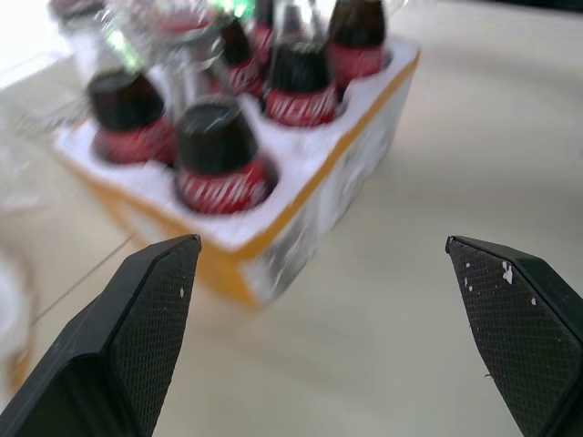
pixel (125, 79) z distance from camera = 22cm.
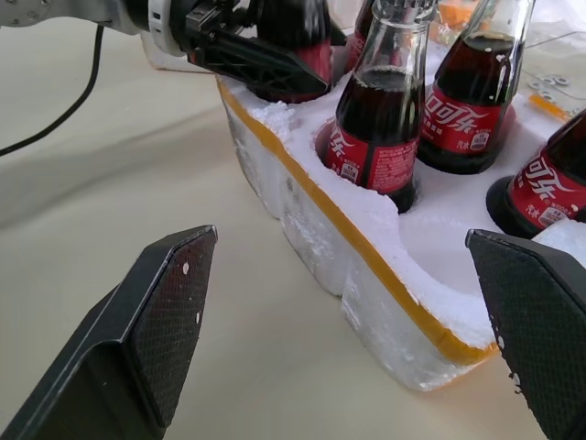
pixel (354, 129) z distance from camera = 19cm.
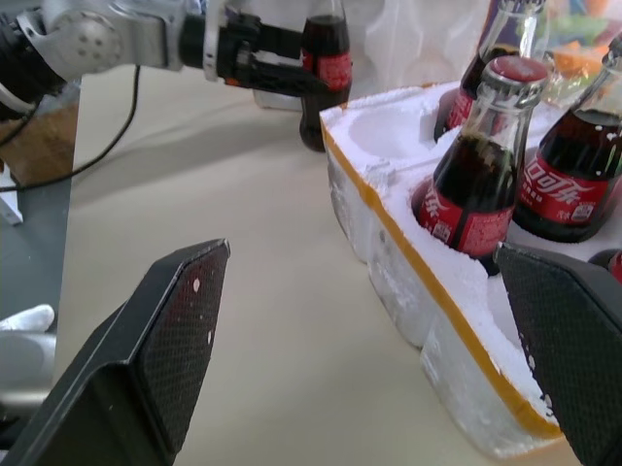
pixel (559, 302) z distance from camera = 8cm.
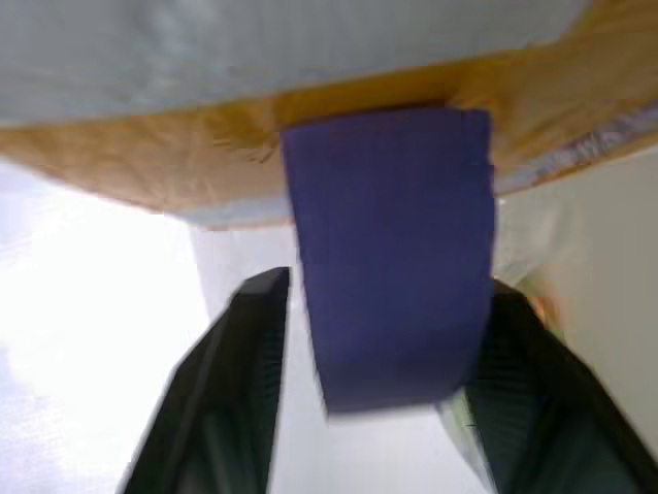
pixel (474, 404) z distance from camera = 8cm.
